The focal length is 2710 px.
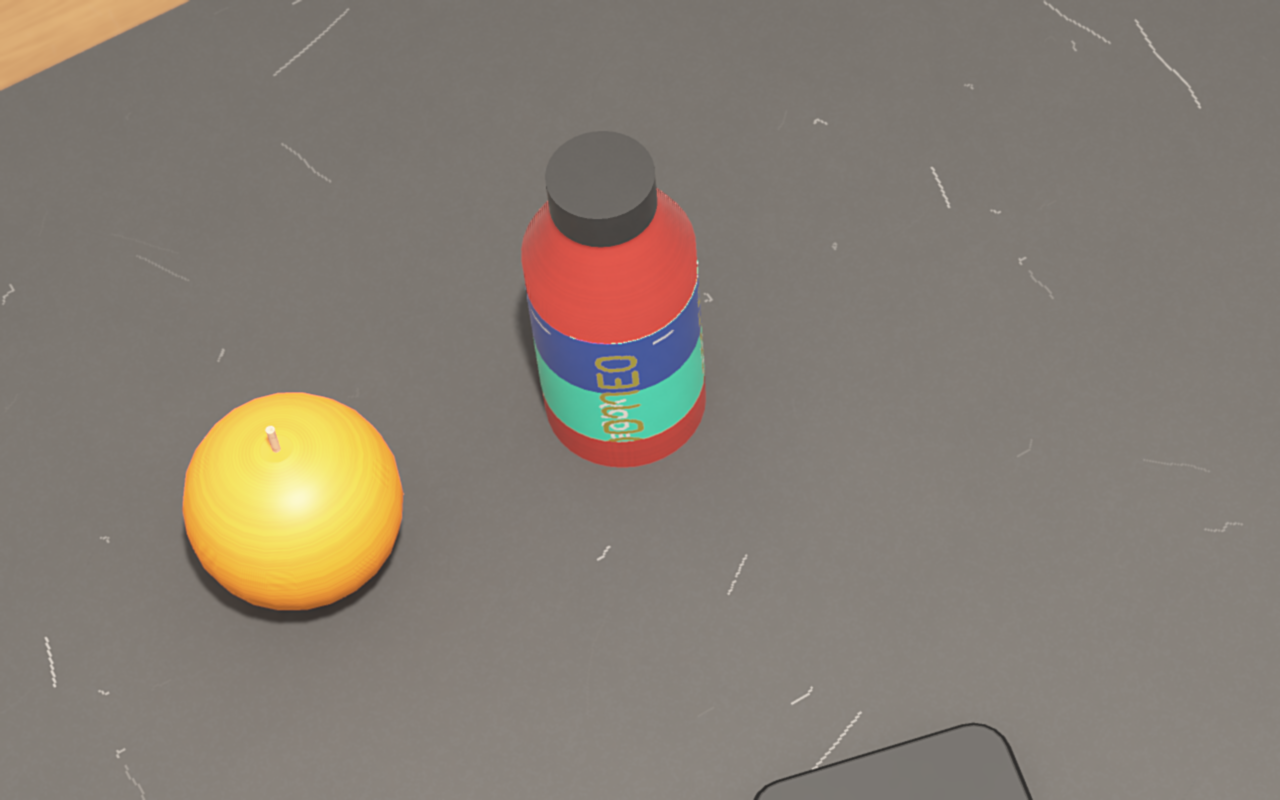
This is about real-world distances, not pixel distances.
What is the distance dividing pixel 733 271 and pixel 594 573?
11.5cm

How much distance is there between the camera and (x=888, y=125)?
880mm

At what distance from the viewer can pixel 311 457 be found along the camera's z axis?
0.76 m

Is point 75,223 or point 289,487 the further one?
point 75,223

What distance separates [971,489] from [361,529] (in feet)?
0.60

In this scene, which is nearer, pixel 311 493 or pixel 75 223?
pixel 311 493

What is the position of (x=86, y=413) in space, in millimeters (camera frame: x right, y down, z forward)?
(-171, 4, 838)

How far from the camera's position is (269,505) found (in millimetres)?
752

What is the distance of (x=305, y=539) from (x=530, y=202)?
0.17m

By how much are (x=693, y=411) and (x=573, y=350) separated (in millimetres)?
59

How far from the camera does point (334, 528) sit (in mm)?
755

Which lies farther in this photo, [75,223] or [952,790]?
[75,223]

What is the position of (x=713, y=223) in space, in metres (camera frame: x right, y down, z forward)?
(0.023, -0.056, 0.863)

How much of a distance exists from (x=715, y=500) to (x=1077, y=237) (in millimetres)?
148

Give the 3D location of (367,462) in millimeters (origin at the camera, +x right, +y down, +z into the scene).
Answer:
(-77, 18, 765)

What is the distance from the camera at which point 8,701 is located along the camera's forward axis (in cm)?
78.5

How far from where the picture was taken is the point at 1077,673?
770 millimetres

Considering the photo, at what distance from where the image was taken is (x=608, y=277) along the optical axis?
0.74m

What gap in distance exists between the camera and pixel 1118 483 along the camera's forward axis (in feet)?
2.63

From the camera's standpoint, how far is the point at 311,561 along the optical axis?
75.6cm
